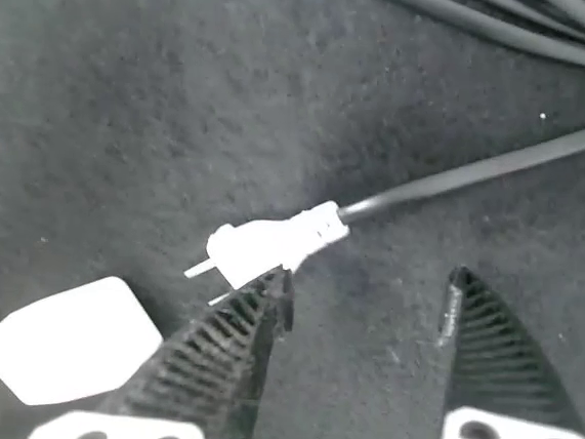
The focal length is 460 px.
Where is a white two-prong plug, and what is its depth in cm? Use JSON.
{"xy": [267, 246], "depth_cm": 13.5}
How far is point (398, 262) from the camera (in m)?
0.138
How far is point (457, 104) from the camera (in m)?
0.118
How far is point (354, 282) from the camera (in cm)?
14.2
